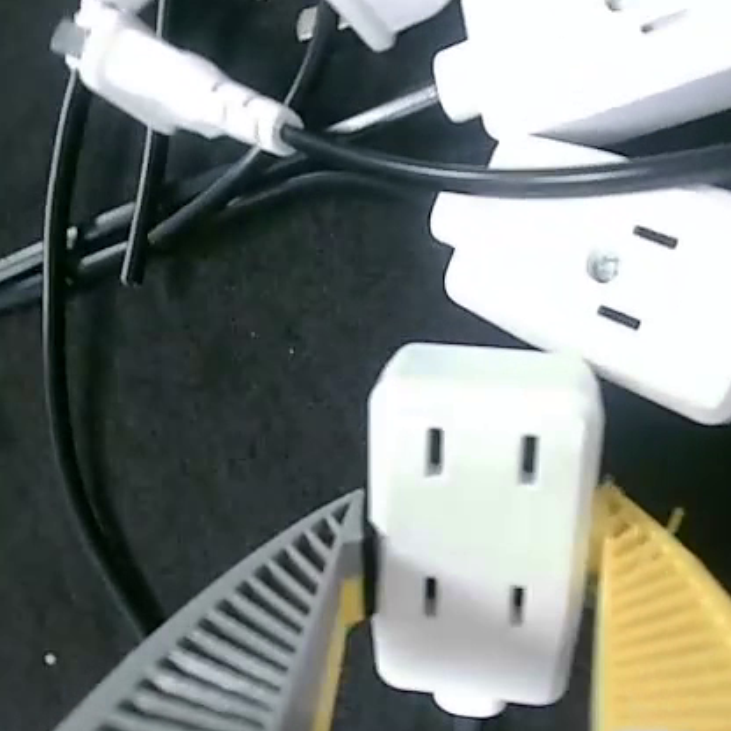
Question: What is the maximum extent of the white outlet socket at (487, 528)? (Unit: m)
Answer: 0.056

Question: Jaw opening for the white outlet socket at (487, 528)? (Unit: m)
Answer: 0.032

